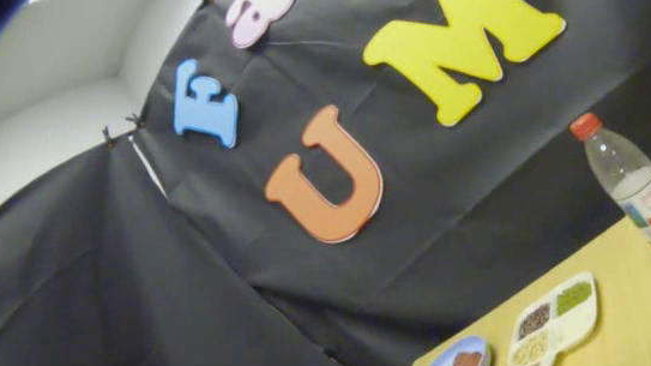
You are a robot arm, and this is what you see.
From where this photo was taken, how far away is the spot at (421,7)?
[1] 79 cm
[2] 121 cm
[3] 284 cm
[4] 185 cm
Answer:
[1]
From where the camera sits, does the spot at (595,37) lie nearer than the spot at (561,250)?
[1] Yes
[2] No
Answer:
[1]
Does the gap between the lens and the spot at (366,323) exceed 60 cm?
[1] Yes
[2] No
Answer:
[1]
Quick one: depth of the spot at (585,232)?
[1] 103 cm
[2] 67 cm
Answer:
[2]
For this image, determine the depth of the spot at (271,141).
[1] 55 cm
[2] 107 cm
Answer:
[2]
Less than 150 cm from the camera: is that where the spot at (369,208) is?
[1] No
[2] Yes
Answer:
[2]
